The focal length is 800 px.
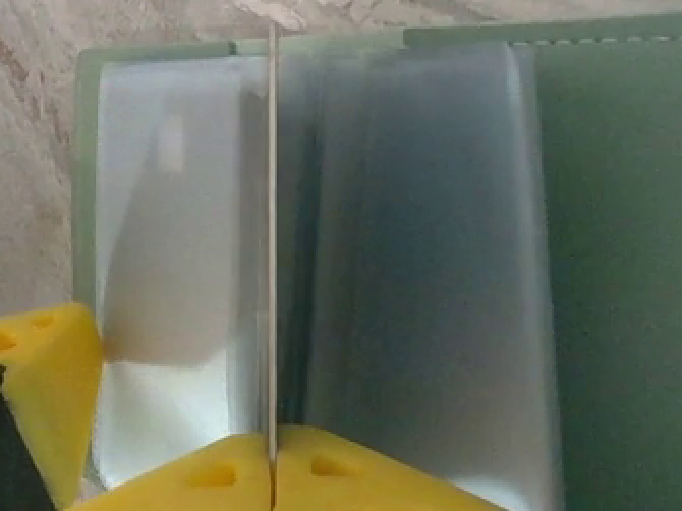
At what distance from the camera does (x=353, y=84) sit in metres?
0.112

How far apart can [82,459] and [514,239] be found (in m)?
0.102

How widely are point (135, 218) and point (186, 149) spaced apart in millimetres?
23

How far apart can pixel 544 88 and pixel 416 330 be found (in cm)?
3.6

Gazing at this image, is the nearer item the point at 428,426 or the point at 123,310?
the point at 428,426

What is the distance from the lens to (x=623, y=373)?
0.330 ft

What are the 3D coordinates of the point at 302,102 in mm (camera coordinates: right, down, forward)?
(-6, -22, 115)

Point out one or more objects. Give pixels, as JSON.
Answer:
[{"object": "edge-on card", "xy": [271, 210]}]

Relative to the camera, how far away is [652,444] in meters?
0.099

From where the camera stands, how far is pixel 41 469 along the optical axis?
0.478 feet

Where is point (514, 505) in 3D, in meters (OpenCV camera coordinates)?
(0.021, 0.030, 0.102)

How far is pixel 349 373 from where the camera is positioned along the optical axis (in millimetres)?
117

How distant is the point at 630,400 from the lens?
100mm

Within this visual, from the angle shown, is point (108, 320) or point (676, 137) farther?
point (108, 320)

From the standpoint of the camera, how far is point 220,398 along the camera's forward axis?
0.461 ft

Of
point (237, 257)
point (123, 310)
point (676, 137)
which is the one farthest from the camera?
point (123, 310)

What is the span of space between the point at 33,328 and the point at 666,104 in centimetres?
12.0

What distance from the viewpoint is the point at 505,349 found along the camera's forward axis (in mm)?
100
